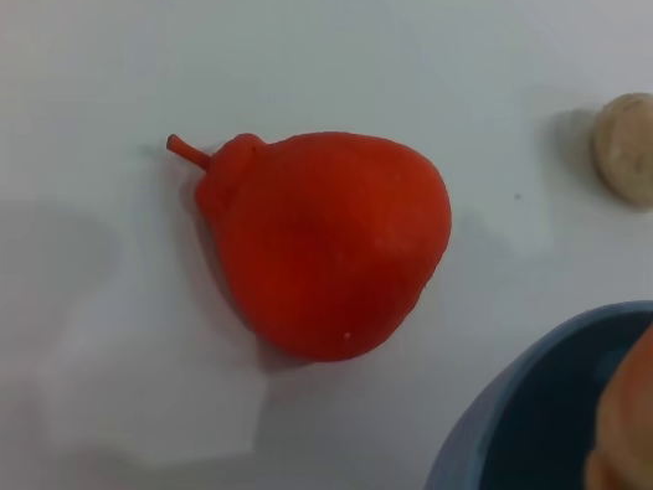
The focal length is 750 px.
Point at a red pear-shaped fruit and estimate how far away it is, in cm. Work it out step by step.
Pixel: (325, 242)
Edges: (215, 249), (448, 245)
Size in pixels = sqrt((448 - 215)**2 + (249 - 245)**2) = 233 px
Physical size ~ 7.8 cm
Depth = focal length * physical size / size in pixels = 750 * 7.8 / 233 = 25.1 cm
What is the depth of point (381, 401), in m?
0.275
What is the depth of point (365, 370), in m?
0.278
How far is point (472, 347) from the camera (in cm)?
30.1
